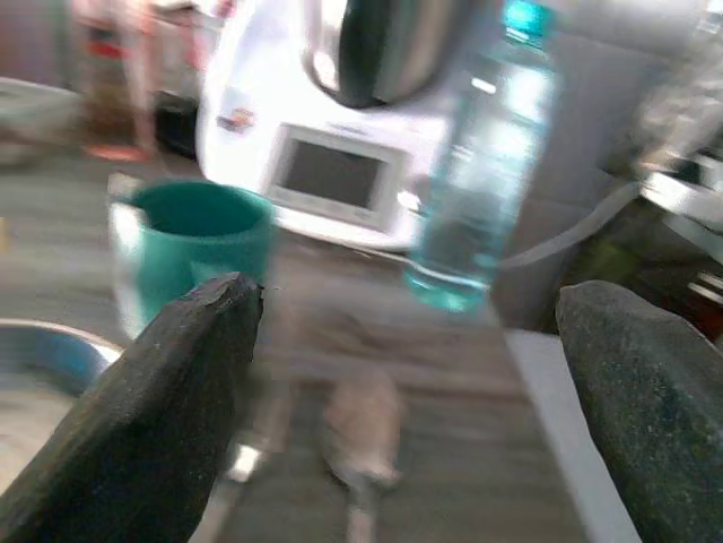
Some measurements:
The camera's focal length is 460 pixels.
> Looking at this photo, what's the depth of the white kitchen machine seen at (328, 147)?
About 43.9 cm
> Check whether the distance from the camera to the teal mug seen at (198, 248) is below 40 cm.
Yes
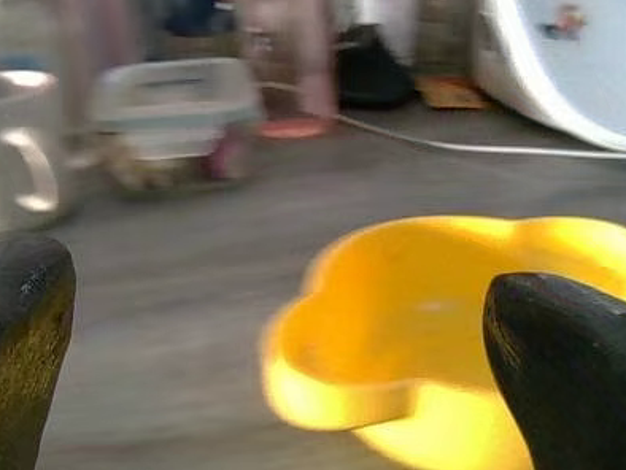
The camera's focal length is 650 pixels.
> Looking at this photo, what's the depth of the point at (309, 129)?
About 51.8 cm
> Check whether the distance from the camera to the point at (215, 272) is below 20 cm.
No
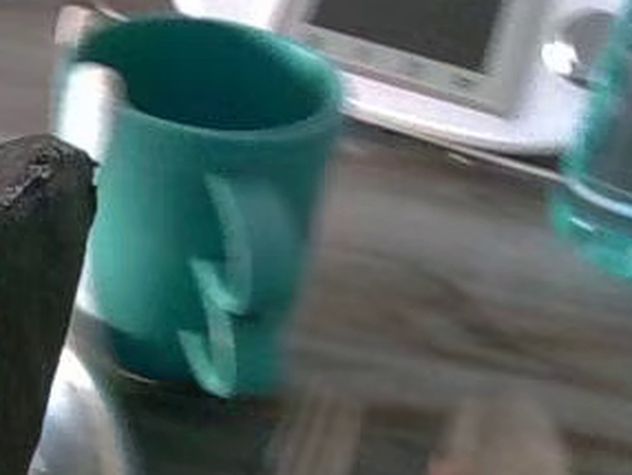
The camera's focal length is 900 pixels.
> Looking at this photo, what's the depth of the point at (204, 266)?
About 22.8 cm
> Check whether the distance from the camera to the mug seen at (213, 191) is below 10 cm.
No
